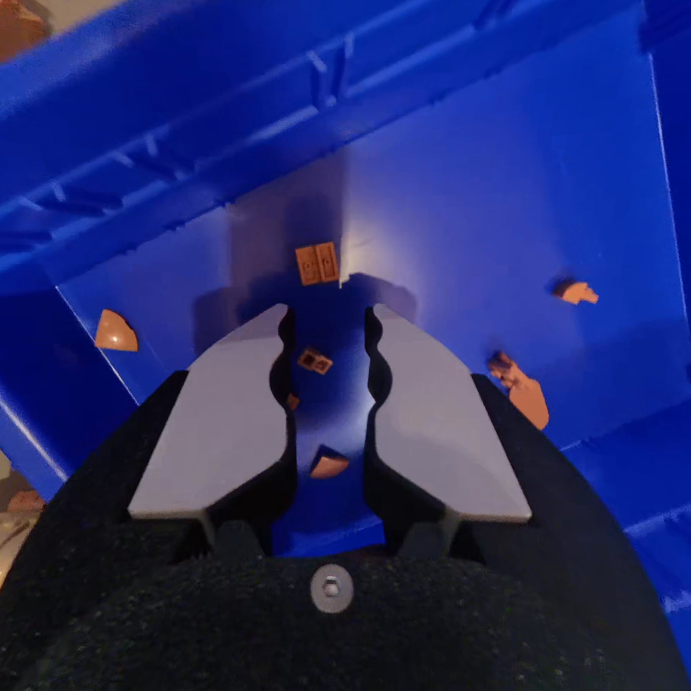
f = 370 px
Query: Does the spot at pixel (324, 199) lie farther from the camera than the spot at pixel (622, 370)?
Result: No.
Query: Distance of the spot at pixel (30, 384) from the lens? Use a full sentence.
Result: Measured from the camera, the spot at pixel (30, 384) is 12.8 cm away.
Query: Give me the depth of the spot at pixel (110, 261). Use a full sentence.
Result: Relative to the camera, the spot at pixel (110, 261) sits at a depth of 15.2 cm.
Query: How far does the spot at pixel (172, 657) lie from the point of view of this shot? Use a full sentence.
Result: The spot at pixel (172, 657) sits 4.3 cm from the camera.
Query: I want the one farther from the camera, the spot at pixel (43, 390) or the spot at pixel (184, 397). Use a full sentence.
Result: Comparing the spot at pixel (43, 390) with the spot at pixel (184, 397), the object at greater depth is the spot at pixel (43, 390).
